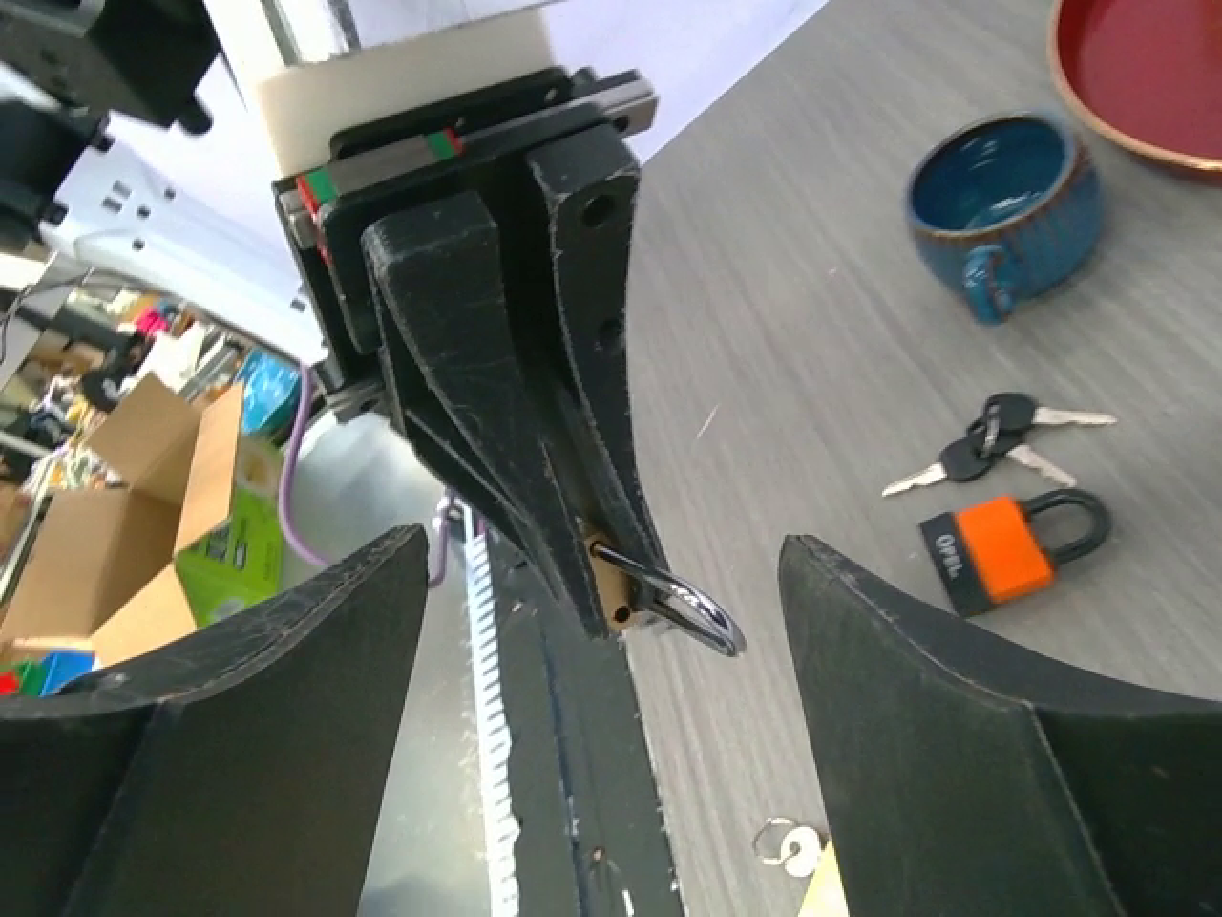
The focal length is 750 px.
Before I go further, how long is the padlock at (990, 558) in cm? Number only.
7
Looking at this photo, what's the depth of the key at (961, 463) in cm? Number only.
36
I'd like to know the width of the padlock at (990, 558). (Unit: cm) Number only.
4
How far does the padlock at (990, 558) lie from the point of view of this shot in cm? Number only.
32
